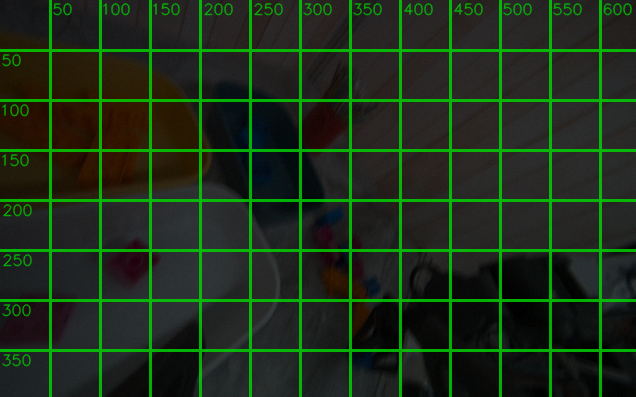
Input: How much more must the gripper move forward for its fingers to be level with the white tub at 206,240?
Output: About 18.4 cm.
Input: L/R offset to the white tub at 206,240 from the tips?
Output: Left: 13.6 cm.
